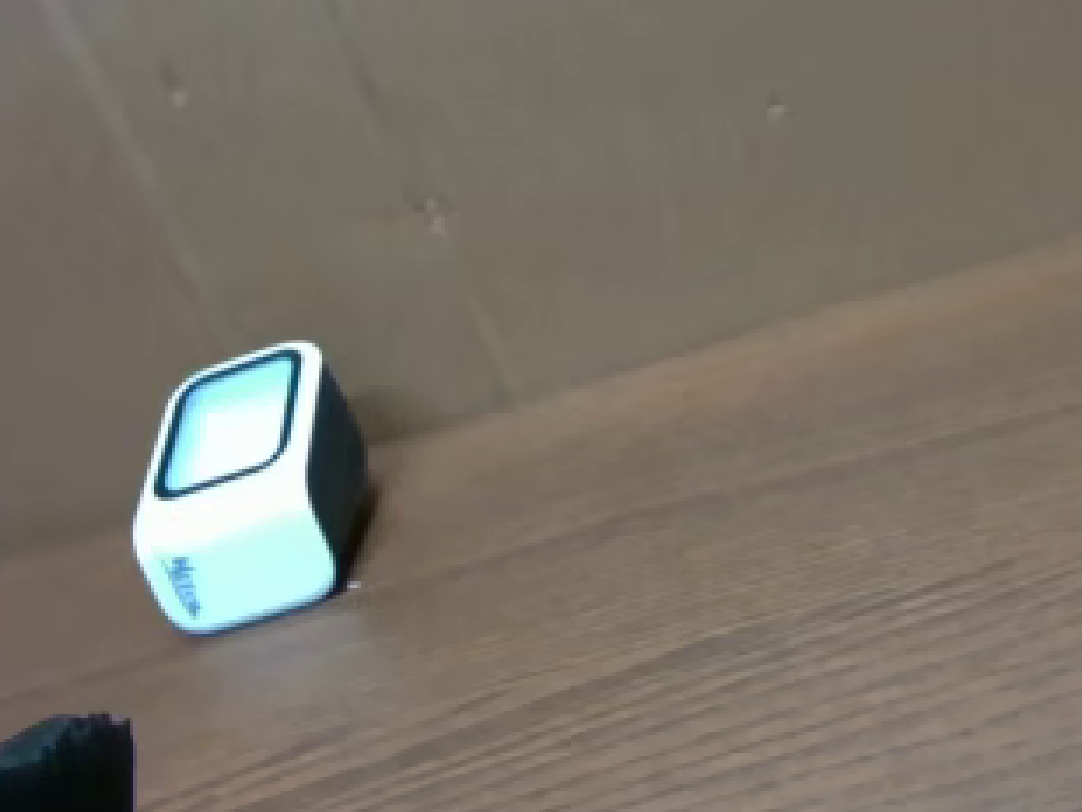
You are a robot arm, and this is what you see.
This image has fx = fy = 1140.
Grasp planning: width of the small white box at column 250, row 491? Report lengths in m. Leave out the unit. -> 0.112
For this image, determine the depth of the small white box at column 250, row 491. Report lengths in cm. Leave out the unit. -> 51.3
